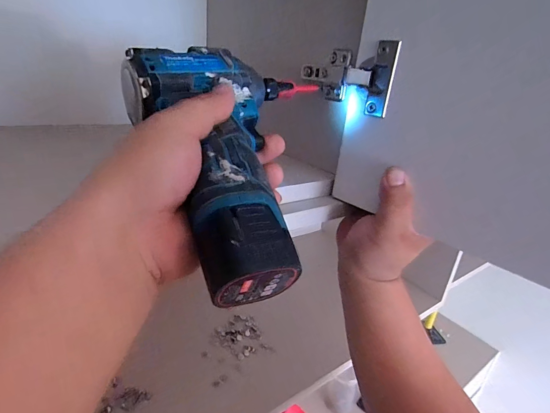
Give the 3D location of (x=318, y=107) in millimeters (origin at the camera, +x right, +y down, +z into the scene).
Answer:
(51, -116, 387)

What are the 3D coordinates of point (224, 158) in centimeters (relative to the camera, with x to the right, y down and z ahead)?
(-3.1, -2.9, 19.9)

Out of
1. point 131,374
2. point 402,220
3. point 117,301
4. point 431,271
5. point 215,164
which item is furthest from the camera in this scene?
point 431,271

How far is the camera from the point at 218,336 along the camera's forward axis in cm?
51.3

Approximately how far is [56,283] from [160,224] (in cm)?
5.2

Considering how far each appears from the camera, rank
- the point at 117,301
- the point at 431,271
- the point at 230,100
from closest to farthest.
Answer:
the point at 117,301 → the point at 230,100 → the point at 431,271

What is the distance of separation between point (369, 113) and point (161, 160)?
8.28 inches

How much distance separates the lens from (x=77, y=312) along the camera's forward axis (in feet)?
0.50

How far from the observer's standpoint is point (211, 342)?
0.50 m

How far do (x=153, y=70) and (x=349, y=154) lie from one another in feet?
0.65

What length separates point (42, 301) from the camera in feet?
0.47

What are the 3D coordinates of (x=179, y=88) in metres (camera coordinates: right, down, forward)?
(-0.067, -0.084, 0.234)

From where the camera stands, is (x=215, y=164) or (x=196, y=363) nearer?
(x=215, y=164)

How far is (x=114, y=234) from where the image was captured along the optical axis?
16.0 centimetres

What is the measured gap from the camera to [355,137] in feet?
1.07

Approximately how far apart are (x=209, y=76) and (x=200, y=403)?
39.0 cm

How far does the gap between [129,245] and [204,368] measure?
1.185ft

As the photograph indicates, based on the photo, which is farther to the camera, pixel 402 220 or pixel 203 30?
pixel 203 30

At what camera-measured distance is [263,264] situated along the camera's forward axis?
171mm

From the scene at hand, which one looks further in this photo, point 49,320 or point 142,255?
point 142,255

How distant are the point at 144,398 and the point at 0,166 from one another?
373 mm

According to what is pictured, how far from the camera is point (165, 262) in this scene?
0.589 feet

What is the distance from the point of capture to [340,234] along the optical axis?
14.29 inches
